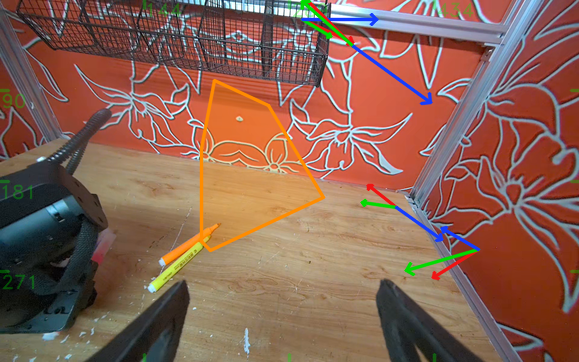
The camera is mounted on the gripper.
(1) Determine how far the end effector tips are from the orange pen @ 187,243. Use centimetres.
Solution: 34.6 centimetres.
